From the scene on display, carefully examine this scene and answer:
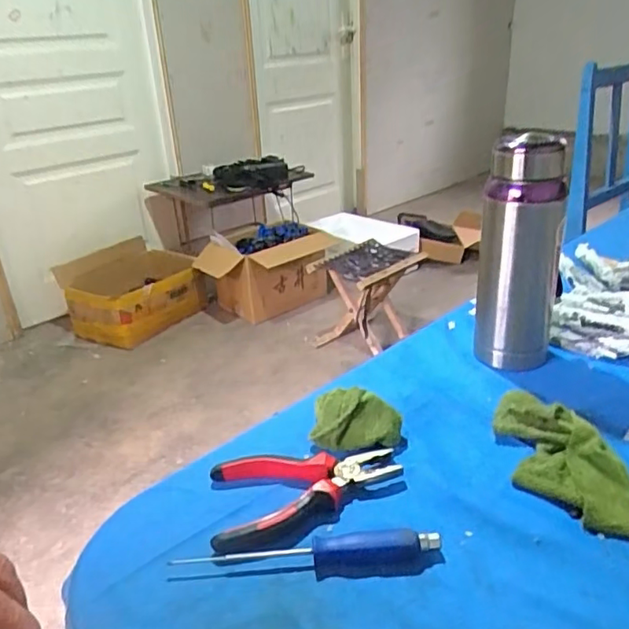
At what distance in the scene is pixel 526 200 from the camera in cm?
55.4

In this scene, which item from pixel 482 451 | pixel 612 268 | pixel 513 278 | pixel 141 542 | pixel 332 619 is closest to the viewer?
pixel 332 619

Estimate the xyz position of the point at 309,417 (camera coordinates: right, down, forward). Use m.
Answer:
(-0.005, 0.097, 0.545)

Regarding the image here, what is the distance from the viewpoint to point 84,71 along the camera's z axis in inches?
100.91

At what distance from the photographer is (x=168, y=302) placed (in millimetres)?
2156

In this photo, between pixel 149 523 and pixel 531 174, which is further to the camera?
pixel 531 174

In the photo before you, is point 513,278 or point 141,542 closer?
point 141,542

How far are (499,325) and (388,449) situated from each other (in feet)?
0.69

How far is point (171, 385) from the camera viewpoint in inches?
72.04

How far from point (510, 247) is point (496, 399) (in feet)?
0.51

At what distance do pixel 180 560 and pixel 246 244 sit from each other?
1898 mm

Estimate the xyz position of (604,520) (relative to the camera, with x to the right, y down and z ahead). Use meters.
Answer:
(0.214, 0.152, 0.426)

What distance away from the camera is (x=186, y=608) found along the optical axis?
38.9 centimetres

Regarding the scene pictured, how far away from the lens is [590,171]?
1.57 m

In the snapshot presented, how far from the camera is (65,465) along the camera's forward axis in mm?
1504

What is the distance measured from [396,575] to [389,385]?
24.1 cm

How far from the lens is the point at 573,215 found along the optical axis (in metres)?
1.56

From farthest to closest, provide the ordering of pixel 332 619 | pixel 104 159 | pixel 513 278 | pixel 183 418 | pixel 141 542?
pixel 104 159
pixel 183 418
pixel 513 278
pixel 141 542
pixel 332 619

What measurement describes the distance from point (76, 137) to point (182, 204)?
47.1 centimetres

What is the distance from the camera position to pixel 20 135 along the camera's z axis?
2.11m

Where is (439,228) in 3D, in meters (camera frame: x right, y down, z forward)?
(0.577, -0.396, 2.648)

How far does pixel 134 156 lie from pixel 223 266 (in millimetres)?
790

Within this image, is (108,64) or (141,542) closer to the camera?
(141,542)
